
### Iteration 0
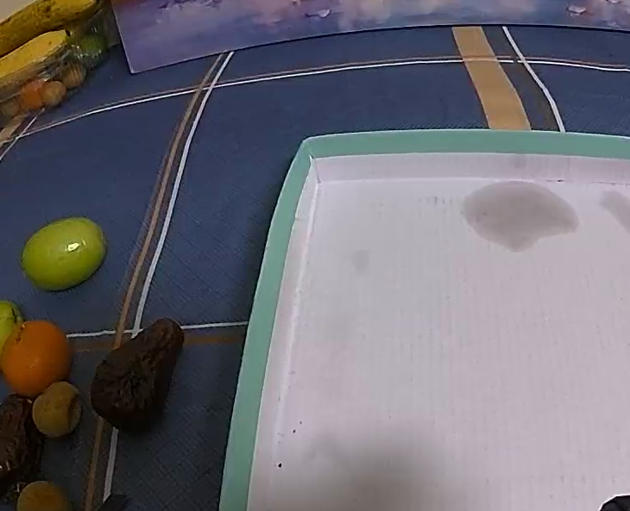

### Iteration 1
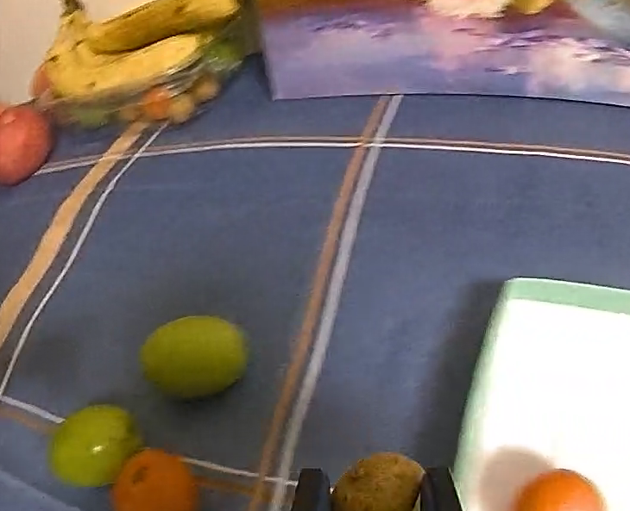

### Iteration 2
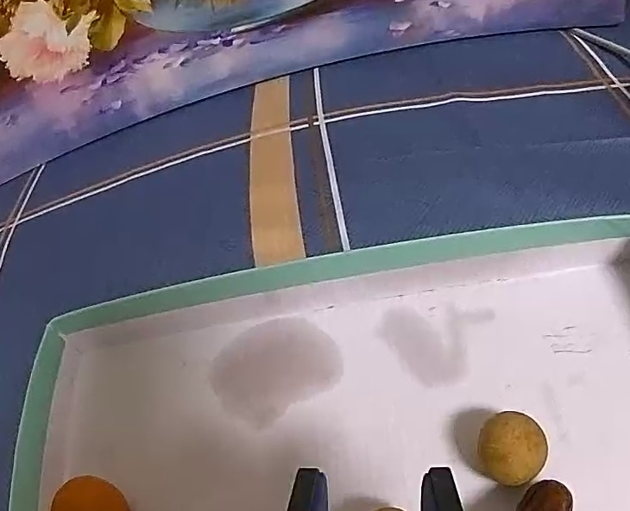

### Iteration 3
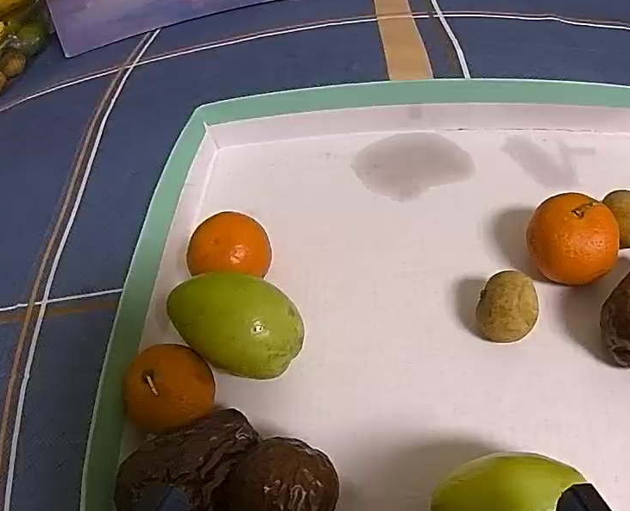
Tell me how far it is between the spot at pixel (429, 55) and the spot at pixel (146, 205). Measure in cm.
19.1cm
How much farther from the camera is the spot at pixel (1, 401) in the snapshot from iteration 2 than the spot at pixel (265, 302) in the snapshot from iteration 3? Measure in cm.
7.3cm
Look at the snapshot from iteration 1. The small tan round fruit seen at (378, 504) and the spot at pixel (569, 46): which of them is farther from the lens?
The spot at pixel (569, 46)
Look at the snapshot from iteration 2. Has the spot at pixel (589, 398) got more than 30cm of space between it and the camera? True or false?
False
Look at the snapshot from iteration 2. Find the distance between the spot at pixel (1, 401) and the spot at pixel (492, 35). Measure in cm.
40.9cm
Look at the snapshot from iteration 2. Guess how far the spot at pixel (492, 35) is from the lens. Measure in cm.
36.0cm
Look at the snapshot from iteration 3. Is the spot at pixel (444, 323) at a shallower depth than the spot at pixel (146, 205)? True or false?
True
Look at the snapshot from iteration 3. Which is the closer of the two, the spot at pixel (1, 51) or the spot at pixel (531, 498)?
The spot at pixel (531, 498)
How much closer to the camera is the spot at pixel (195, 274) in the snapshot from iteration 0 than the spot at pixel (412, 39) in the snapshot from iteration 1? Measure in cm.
8.7cm
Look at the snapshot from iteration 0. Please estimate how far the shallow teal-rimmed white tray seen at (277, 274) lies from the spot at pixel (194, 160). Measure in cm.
14.1cm
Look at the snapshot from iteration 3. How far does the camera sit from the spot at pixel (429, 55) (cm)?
31.3cm
